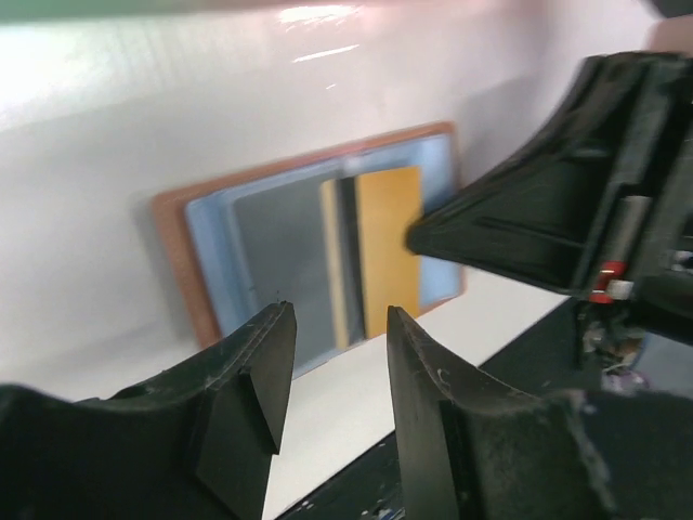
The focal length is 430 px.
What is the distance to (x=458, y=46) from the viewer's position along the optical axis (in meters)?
0.216

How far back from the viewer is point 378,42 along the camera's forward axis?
192 millimetres

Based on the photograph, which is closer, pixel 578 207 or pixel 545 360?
pixel 578 207

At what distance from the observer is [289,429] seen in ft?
0.728

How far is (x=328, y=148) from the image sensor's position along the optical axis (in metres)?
0.192

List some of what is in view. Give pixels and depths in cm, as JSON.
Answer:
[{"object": "holder", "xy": [173, 244], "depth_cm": 16.6}]

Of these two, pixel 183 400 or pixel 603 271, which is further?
pixel 603 271

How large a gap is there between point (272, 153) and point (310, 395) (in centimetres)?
12.5

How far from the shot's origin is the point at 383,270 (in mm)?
218

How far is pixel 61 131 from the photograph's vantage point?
140 mm

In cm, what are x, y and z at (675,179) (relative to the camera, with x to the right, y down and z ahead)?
(12.2, -3.0, 15.7)

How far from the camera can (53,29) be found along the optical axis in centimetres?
13.3

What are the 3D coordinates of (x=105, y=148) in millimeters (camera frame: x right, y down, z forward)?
(-85, -39, 148)

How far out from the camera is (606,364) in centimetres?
39.3

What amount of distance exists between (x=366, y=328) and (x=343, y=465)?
3.58 inches

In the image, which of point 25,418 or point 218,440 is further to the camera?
point 218,440

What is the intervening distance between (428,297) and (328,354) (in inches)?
2.75

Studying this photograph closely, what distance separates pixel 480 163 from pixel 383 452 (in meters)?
0.186
